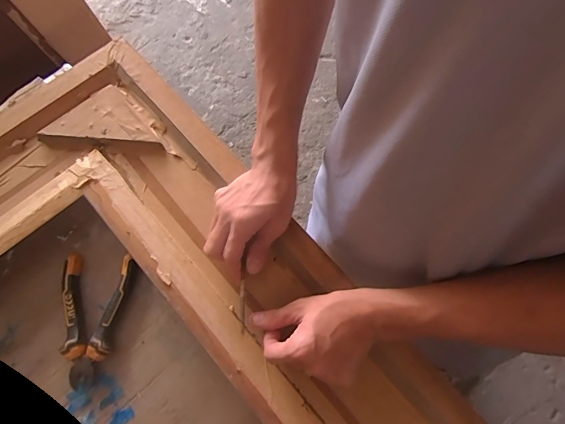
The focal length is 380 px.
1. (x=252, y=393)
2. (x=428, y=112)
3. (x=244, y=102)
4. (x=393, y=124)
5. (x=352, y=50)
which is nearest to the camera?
(x=428, y=112)

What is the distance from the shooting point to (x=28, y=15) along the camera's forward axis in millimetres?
1141

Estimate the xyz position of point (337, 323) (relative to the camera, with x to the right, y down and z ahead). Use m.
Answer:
(0.052, 0.104, 0.355)

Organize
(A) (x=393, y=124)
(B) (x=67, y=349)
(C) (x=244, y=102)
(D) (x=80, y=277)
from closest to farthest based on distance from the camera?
(A) (x=393, y=124) → (B) (x=67, y=349) → (D) (x=80, y=277) → (C) (x=244, y=102)

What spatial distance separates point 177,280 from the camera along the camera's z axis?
0.41 meters

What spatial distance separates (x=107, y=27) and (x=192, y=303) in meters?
1.52

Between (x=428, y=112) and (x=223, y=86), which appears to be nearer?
(x=428, y=112)

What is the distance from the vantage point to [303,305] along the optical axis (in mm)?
379

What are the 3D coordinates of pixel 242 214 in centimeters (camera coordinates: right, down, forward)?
(-4.0, 0.2, 38.0)

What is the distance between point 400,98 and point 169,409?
1.285 ft

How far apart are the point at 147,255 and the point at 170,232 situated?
0.120ft

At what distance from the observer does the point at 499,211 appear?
0.792ft

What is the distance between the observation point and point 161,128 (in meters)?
0.48

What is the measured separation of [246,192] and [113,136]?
0.659 feet

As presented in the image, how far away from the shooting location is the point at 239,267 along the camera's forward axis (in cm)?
39.4

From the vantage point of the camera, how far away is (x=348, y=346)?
0.35 metres

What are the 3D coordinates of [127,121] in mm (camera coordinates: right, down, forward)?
(-193, -113, 473)

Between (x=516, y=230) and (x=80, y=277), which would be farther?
(x=80, y=277)

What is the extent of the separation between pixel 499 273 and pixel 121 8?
69.58 inches

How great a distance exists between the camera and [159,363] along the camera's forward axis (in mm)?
430

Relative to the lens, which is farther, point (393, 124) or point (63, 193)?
point (63, 193)

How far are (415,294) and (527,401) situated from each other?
1.16 m

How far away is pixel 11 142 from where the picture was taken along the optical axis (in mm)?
473
